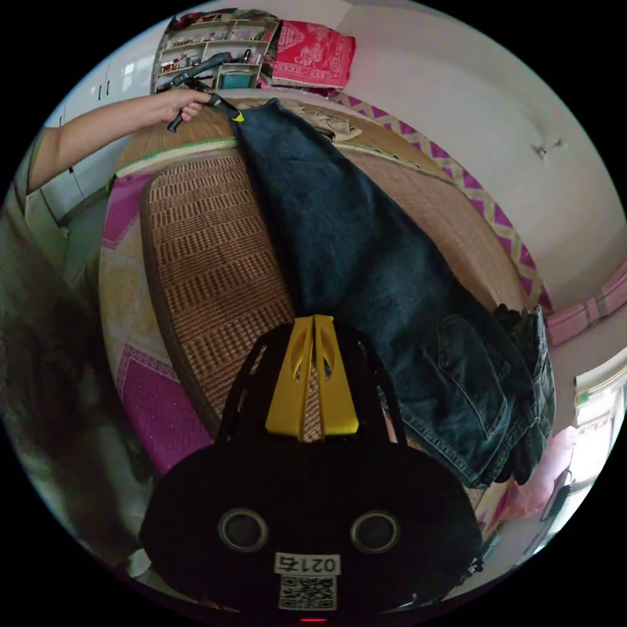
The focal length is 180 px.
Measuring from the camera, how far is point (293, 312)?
0.623ft

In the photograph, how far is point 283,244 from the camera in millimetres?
210

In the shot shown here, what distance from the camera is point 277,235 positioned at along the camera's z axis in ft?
0.71

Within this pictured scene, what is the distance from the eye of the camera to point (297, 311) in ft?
0.62

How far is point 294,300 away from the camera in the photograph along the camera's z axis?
19.2cm
